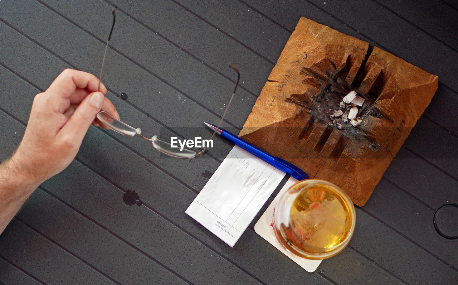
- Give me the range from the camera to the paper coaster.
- Relative to the camera, the paper coaster sits at a depth of 0.45 m.
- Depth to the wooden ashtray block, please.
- From where the picture was taken, the wooden ashtray block is about 0.46 m away.
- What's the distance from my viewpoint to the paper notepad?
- Measured from the camera, the paper notepad is 0.46 m away.
